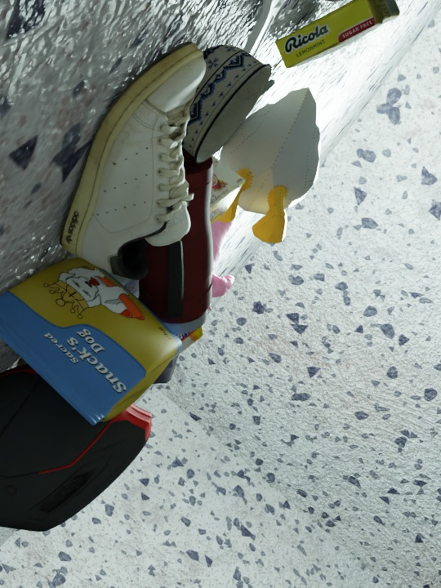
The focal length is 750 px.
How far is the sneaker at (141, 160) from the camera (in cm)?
66.5
